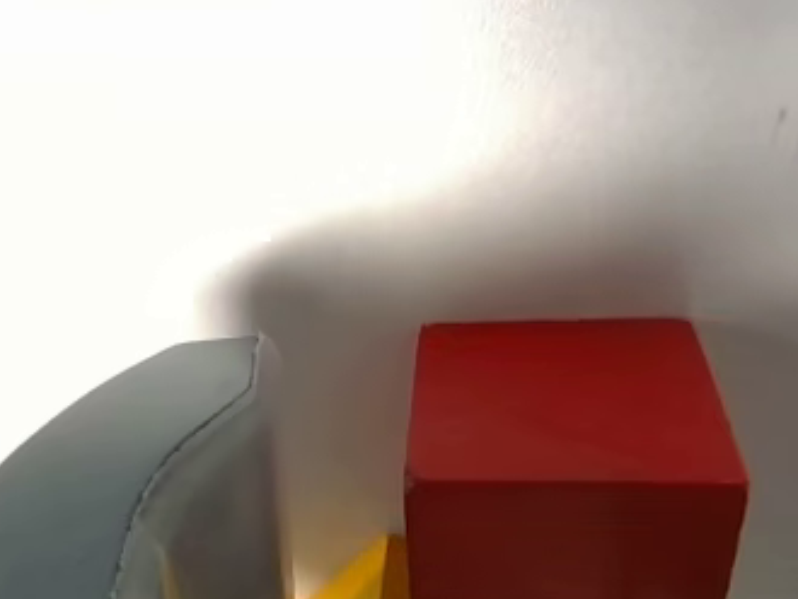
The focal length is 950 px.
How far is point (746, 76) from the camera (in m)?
0.118
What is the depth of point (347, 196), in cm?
13.7
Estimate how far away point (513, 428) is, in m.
0.122
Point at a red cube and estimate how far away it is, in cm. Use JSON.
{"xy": [574, 469], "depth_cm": 11.3}
